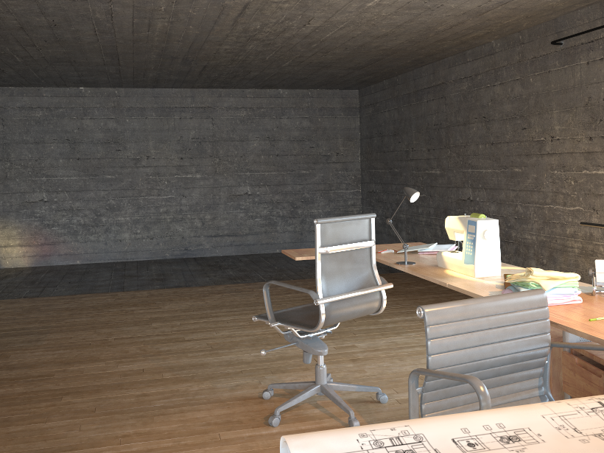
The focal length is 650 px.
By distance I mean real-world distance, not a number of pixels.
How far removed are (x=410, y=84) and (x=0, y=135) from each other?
5.84 m

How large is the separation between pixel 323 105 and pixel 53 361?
686cm

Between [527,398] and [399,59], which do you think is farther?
[399,59]

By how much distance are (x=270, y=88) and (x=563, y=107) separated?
545 cm

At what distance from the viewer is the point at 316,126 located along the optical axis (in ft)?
34.1

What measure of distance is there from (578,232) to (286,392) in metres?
3.09

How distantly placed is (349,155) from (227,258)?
2598mm

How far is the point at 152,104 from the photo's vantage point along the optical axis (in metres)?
9.73

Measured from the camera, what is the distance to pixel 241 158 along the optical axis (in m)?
10.1

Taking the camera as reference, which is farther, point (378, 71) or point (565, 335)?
point (378, 71)

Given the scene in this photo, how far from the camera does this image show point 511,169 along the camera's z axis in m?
6.37

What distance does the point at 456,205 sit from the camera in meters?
7.53

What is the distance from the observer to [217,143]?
32.9ft

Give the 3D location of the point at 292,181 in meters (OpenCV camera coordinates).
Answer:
(-0.15, -0.72, 10.37)

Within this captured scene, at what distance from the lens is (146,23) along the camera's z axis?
17.7ft

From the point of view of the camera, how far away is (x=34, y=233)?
9473 millimetres

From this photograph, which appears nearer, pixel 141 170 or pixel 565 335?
pixel 565 335

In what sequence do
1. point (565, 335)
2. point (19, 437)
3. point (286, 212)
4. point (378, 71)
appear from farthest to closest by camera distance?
1. point (286, 212)
2. point (378, 71)
3. point (19, 437)
4. point (565, 335)

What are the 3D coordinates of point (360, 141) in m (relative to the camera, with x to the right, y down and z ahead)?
(0.96, -1.39, 10.55)

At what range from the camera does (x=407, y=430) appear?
1.29m

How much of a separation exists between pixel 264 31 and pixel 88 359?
10.4 ft

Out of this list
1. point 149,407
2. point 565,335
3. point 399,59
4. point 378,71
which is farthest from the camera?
point 378,71

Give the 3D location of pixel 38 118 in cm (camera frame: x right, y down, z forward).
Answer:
(-383, -156, 935)
